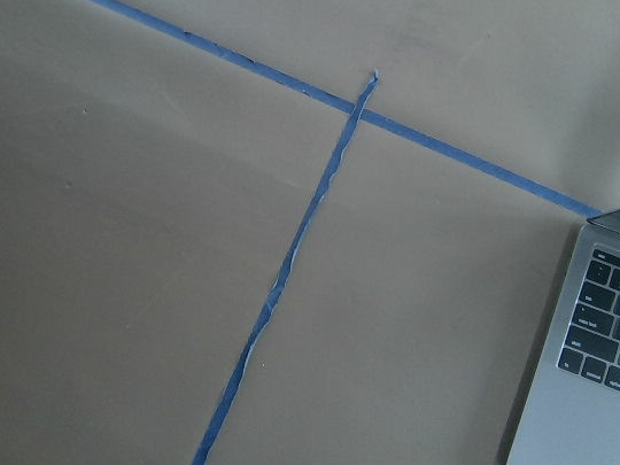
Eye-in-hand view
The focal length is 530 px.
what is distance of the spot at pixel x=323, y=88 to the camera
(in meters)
0.458

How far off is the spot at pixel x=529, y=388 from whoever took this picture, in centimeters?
43.1

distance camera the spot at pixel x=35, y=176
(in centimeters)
44.1

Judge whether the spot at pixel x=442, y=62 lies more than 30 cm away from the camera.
yes

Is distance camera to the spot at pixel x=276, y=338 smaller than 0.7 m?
yes

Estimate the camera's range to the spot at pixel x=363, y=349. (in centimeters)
43.1

